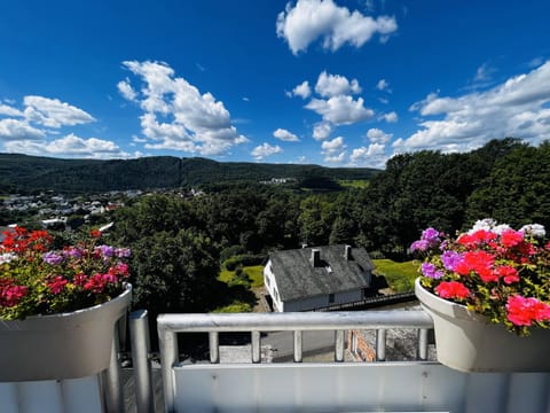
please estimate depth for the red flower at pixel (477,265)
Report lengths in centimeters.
approximately 93.6 centimeters
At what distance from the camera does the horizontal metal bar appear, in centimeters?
approximately 106.1 centimeters
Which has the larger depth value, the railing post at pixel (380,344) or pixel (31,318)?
the railing post at pixel (380,344)
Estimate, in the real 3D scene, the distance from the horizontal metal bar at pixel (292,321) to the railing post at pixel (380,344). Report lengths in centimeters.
approximately 34.6 centimeters
